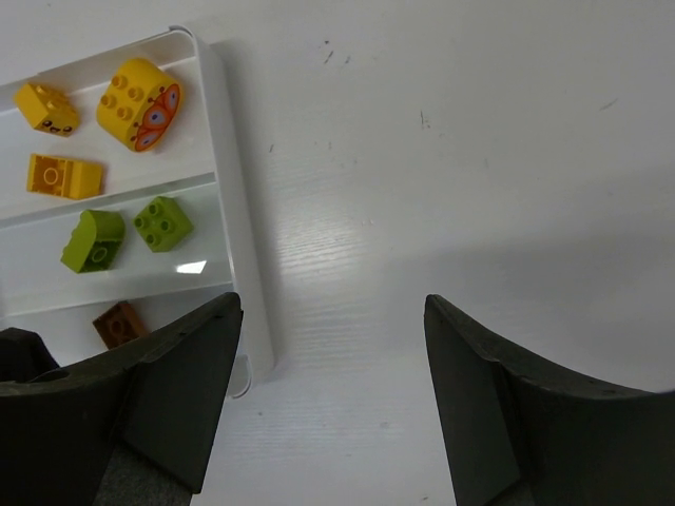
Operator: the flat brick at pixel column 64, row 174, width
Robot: ~0.031 m
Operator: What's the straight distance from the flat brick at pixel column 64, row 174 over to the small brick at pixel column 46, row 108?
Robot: ~0.051 m
